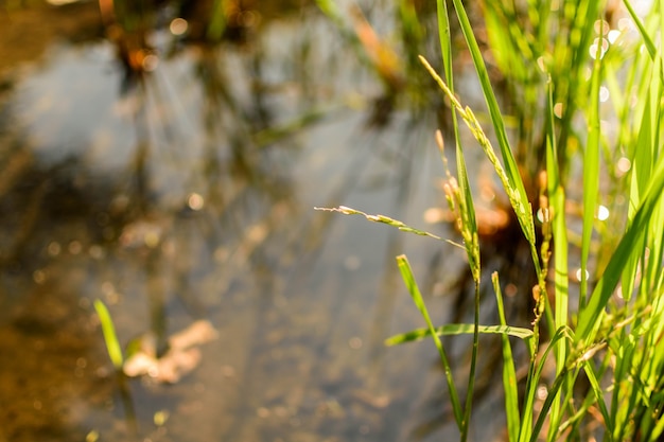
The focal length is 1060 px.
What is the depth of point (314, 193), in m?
1.02
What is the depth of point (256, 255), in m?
0.94
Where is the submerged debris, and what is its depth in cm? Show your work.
Position in the image: (173, 356)
Edges: (127, 375), (216, 332)
Size in pixels = sqrt((216 - 127)^2 + (375 - 332)^2) = 99 px
Real size ≈ 7.8 cm
Depth = focal length * real size / size in pixels = 1060 * 7.8 / 99 = 83.5 cm
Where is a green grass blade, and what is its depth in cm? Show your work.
Position in the image: (590, 174)
Edges: (581, 310), (598, 45)
Size in pixels = sqrt((598 - 581)^2 + (310 - 45)^2) = 266 px
Real size ≈ 14.3 cm
Depth = focal length * real size / size in pixels = 1060 * 14.3 / 266 = 57.0 cm
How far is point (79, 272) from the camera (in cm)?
93.0
